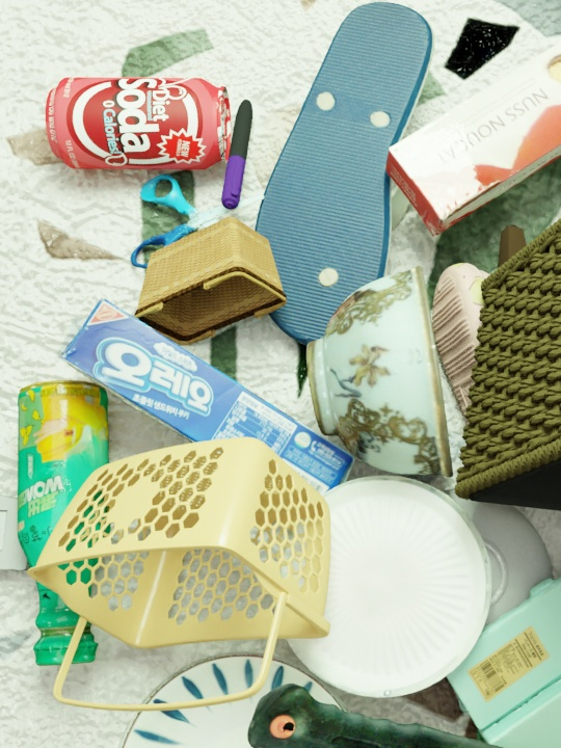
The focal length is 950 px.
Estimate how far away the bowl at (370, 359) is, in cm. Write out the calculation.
Edge pixels: (383, 276), (410, 476)
Actual size: about 15.1 cm
Apparent size = sqrt((410 - 383)^2 + (476 - 276)^2) = 202 px
Distance = focal length * actual size / apparent size = 950 * 15.1 / 202 = 71.0 cm
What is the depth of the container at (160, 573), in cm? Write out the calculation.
Edge pixels: (28, 571), (329, 569)
Actual size: about 20.4 cm
Apparent size = sqrt((329 - 28)^2 + (571 - 569)^2) = 301 px
Distance = focal length * actual size / apparent size = 950 * 20.4 / 301 = 64.4 cm
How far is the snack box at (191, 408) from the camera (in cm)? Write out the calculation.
Edge pixels: (82, 324), (336, 486)
Actual size: about 23.0 cm
Apparent size = sqrt((336 - 82)^2 + (486 - 324)^2) = 301 px
Distance = focal length * actual size / apparent size = 950 * 23.0 / 301 = 72.6 cm
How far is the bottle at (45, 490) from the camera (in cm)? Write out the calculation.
Edge pixels: (61, 380), (58, 664)
Actual size: about 21.6 cm
Apparent size = sqrt((61 - 58)^2 + (664 - 380)^2) = 284 px
Distance = focal length * actual size / apparent size = 950 * 21.6 / 284 = 72.3 cm
